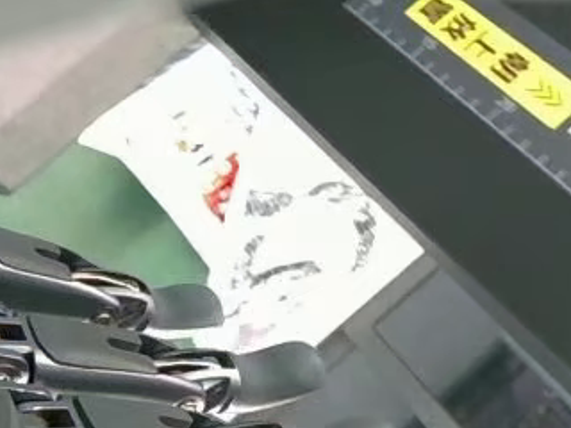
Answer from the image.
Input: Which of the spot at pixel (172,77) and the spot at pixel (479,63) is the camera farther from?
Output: The spot at pixel (172,77).
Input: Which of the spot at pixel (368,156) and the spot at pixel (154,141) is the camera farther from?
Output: The spot at pixel (154,141).
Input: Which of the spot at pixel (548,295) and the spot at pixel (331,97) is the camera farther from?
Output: The spot at pixel (331,97).
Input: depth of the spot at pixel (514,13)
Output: 36.0 cm.
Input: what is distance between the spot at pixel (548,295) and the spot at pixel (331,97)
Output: 14.2 cm.
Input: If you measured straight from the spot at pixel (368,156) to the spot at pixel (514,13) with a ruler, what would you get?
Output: 9.7 cm.
